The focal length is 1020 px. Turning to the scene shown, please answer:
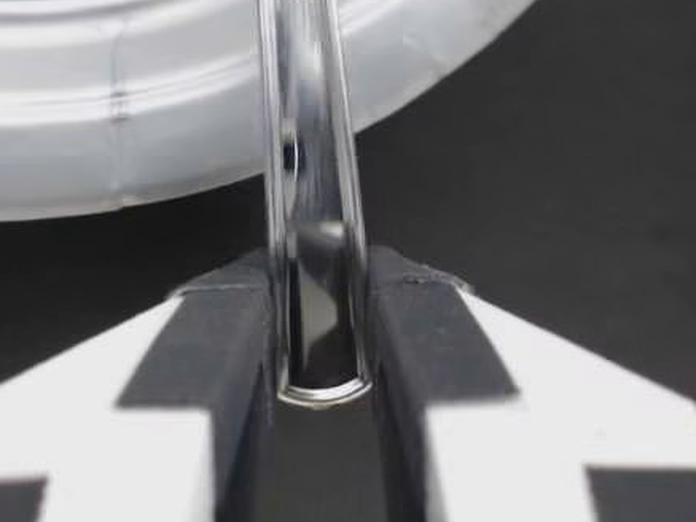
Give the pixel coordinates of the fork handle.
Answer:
(304, 155)

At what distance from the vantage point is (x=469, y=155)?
200 mm

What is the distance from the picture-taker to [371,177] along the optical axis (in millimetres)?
196

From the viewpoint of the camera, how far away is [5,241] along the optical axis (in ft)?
0.610

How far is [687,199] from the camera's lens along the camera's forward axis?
0.219 metres

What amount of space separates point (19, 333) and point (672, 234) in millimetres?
136

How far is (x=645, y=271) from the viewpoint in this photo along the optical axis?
0.219 m

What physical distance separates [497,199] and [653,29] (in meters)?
0.048

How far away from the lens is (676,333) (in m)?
0.224

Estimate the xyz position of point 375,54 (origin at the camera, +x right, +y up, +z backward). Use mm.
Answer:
(5, 35, -174)

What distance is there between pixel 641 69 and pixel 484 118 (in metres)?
0.036

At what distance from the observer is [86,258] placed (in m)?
0.190

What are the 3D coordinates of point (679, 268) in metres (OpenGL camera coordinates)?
(0.072, -0.002, -0.221)

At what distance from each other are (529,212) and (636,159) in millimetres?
26

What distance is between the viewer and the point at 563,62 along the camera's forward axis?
0.203m
